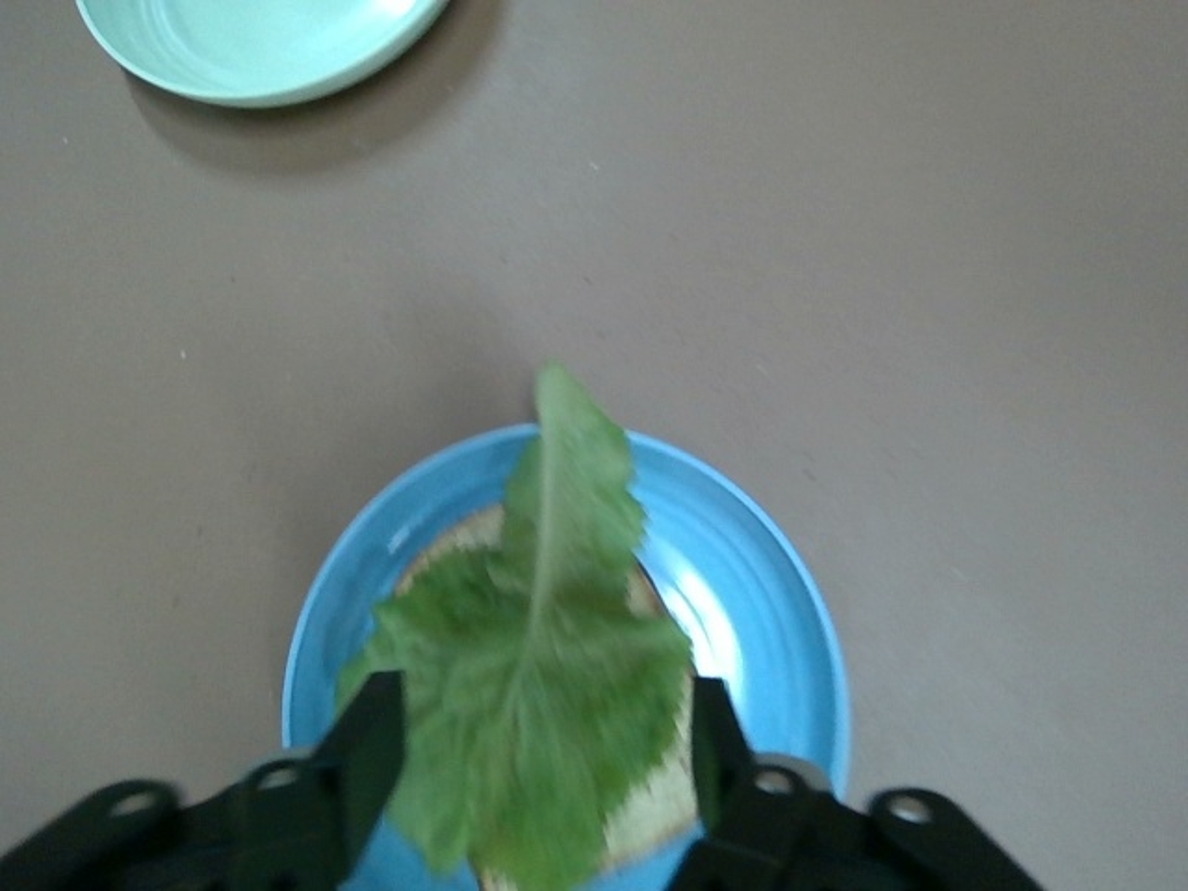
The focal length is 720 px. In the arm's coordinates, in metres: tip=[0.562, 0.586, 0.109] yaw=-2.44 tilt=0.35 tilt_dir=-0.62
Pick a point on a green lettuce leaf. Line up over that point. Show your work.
Green lettuce leaf: pixel (539, 650)
Where the gripper would land: (588, 678)
Offset right in the picture ≈ -0.016 m
Offset up in the picture ≈ 0.010 m
Picture right, in the arm's axes = (cos(yaw), sin(yaw)) = (cos(-2.44), sin(-2.44)) = (-0.764, -0.645)
Picture up, in the arm's axes = (-sin(yaw), cos(yaw)) = (0.645, -0.764)
Move = offset right × picture right + offset up × picture up = -0.016 × (-0.764, -0.645) + 0.010 × (0.645, -0.764) = (0.019, 0.003) m
Target = tip + move = (0.562, 0.586) + (0.019, 0.003) = (0.581, 0.589) m
Length of the move = √(0.019² + 0.003²) = 0.019 m
Lined up before moving (within 0.02 m)? 0.019 < 0.02, so yes
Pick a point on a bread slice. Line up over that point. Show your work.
Bread slice: pixel (650, 826)
Where the gripper would land: (588, 678)
Offset right in the picture ≈ 0.019 m
Offset up in the picture ≈ -0.052 m
Picture right, in the arm's axes = (cos(yaw), sin(yaw)) = (cos(-2.44), sin(-2.44)) = (-0.764, -0.645)
Picture up, in the arm's axes = (-sin(yaw), cos(yaw)) = (0.645, -0.764)
Move = offset right × picture right + offset up × picture up = 0.019 × (-0.764, -0.645) + (-0.052) × (0.645, -0.764) = (-0.048, 0.027) m
Target = tip + move = (0.562, 0.586) + (-0.048, 0.027) = (0.514, 0.613) m
Length of the move = √((-0.048)² + 0.027²) = 0.055 m
Lined up before moving (within 0.02 m)? 0.055 ≥ 0.02, so no
